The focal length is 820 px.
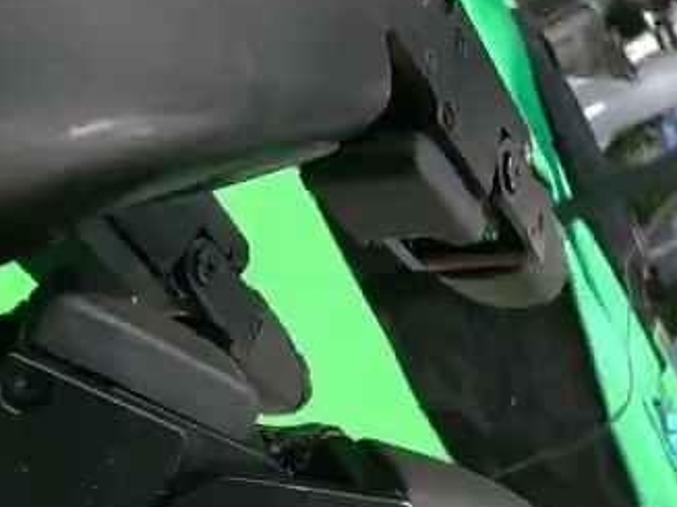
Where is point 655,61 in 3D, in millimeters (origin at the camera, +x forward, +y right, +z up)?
(1464, 568, 347)

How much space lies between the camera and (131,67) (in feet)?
0.216

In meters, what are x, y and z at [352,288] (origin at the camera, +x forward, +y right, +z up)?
(0.508, 0.009, -0.022)

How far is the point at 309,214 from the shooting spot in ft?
1.631

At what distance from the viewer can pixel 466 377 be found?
2.819ft

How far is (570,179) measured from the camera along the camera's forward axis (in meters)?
0.937

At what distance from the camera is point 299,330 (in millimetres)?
413

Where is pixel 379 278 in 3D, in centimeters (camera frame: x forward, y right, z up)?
(87.7, 4.5, -2.8)

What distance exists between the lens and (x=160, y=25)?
2.68 inches

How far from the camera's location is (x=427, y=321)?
2.839 feet

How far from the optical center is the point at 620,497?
82.1cm

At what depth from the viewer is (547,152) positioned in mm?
850
